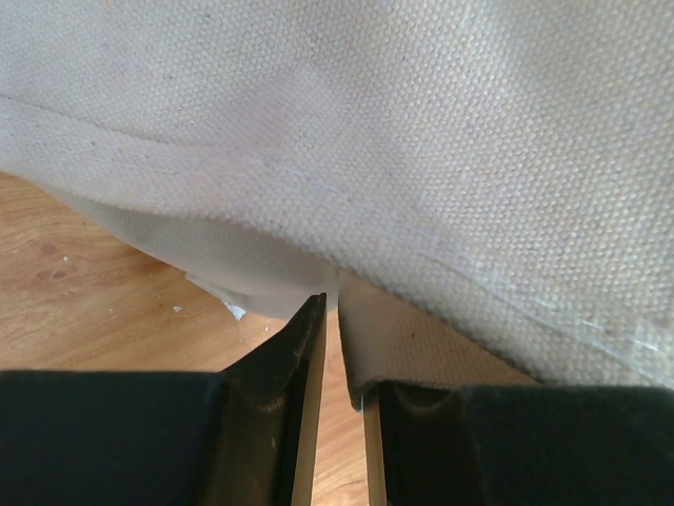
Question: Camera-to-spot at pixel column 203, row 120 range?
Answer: Approximately 9.5 centimeters.

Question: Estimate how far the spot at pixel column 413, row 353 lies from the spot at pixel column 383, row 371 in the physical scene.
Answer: Approximately 0.7 centimeters.

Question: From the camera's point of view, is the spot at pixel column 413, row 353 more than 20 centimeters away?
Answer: Nope.

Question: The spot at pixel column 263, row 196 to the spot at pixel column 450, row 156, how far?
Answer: Approximately 3.9 centimeters.

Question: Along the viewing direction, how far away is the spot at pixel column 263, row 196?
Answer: Approximately 8.6 centimeters.

